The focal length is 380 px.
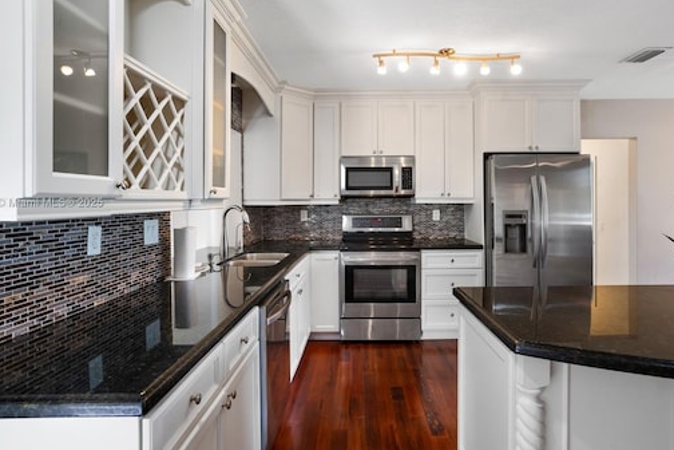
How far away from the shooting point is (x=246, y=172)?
3.64m

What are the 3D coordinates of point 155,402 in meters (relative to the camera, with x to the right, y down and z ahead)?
(-0.41, 0.40, 0.91)

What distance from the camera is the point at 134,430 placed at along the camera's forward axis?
87cm

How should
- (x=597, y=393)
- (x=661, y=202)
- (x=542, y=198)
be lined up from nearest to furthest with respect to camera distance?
1. (x=597, y=393)
2. (x=542, y=198)
3. (x=661, y=202)

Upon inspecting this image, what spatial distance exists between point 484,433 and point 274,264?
160 centimetres

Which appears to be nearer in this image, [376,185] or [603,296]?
[603,296]

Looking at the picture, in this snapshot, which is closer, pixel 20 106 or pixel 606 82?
pixel 20 106

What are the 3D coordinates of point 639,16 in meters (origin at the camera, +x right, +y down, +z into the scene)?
(1.80, -1.24, 2.05)

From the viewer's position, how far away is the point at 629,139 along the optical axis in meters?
3.97

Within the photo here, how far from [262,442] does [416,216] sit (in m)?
2.68

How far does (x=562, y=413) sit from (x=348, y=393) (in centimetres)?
168

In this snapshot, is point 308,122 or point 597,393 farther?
point 308,122

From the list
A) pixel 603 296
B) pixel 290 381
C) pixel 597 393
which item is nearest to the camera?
pixel 597 393

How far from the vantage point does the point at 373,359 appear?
317 centimetres

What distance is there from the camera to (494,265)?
3309 millimetres

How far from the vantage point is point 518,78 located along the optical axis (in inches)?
128

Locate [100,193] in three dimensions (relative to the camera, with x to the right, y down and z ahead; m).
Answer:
(-0.62, -0.09, 1.04)

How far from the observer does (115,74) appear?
1091mm

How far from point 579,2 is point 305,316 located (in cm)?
287

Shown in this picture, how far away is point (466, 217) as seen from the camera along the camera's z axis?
157 inches

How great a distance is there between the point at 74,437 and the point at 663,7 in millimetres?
3132

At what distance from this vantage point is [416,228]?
4.00 meters

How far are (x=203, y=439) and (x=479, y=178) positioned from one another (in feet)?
10.3
